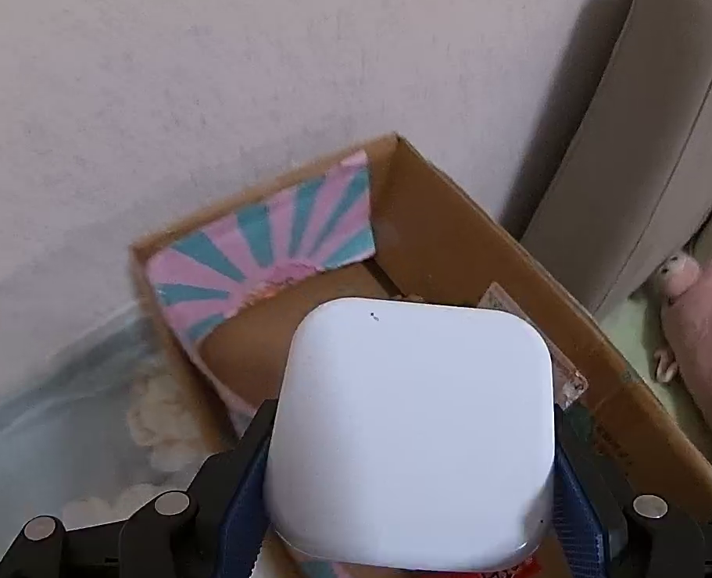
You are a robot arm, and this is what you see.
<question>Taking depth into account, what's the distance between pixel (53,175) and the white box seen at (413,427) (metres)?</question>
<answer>0.197 m</answer>
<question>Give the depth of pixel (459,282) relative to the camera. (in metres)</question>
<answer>0.266 m</answer>
